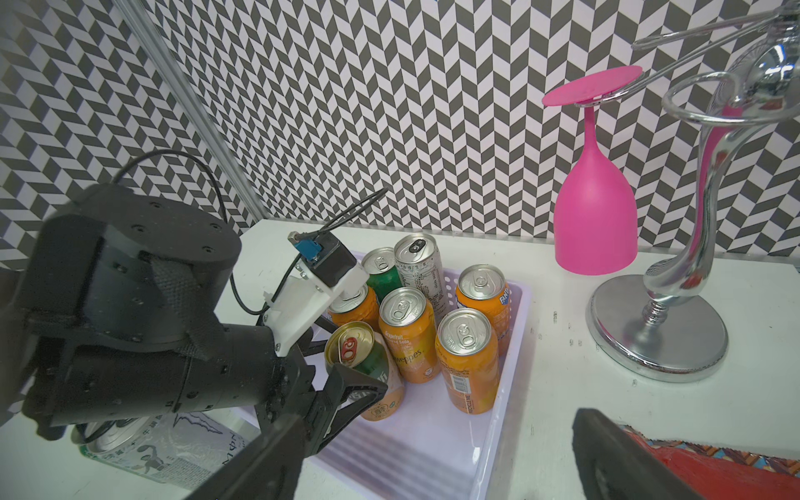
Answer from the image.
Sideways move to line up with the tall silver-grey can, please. left by 7 mm
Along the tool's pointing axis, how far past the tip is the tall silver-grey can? about 231 mm
